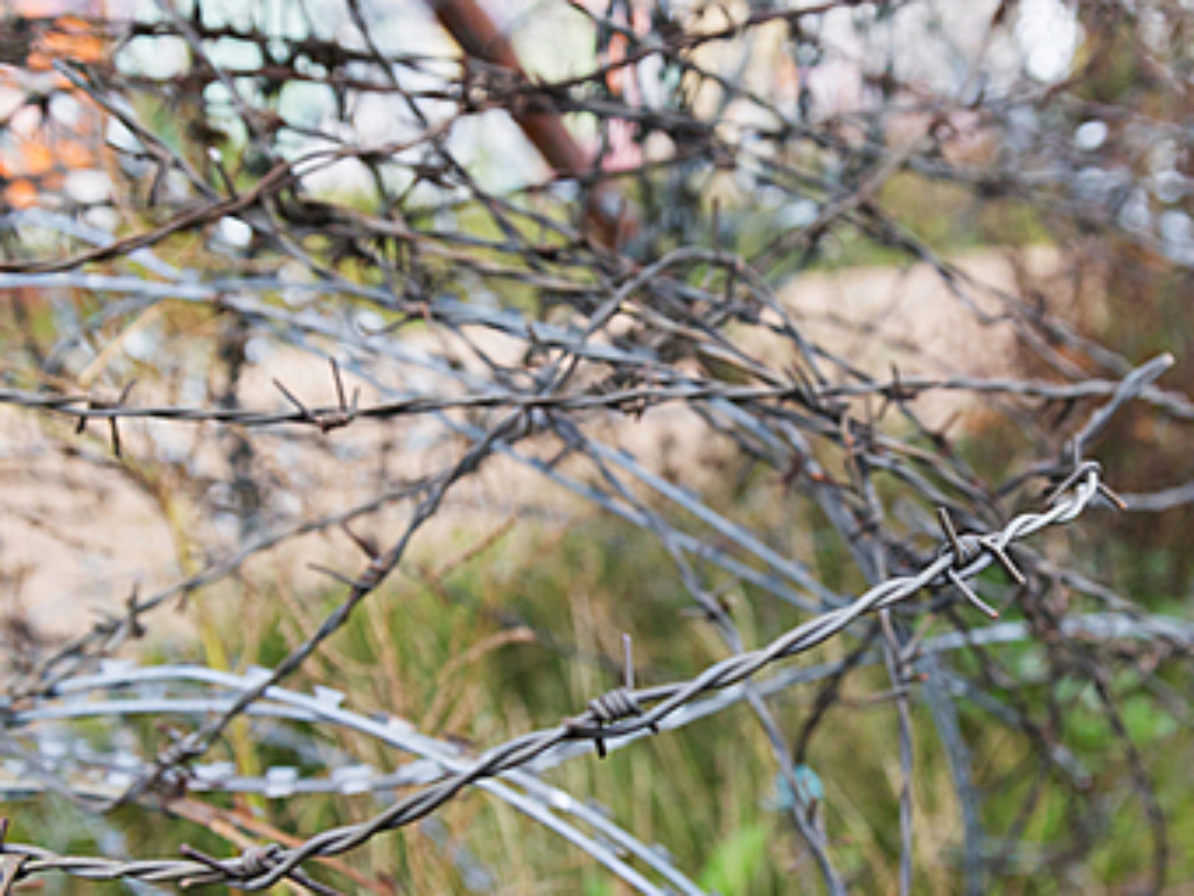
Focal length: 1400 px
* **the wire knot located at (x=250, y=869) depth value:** 28.8 cm
